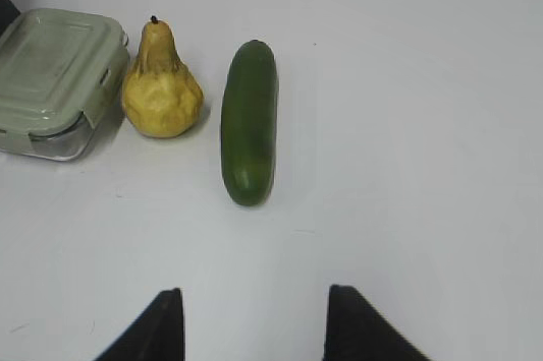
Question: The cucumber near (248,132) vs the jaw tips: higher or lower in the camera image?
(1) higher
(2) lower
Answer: 1

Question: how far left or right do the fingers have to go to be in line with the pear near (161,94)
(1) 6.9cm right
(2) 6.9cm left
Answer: 2

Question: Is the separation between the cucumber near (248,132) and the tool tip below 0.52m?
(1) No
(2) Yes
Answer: 2

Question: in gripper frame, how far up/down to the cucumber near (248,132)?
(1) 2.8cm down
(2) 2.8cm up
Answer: 1

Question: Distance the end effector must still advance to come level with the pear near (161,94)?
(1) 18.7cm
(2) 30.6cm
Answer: 2

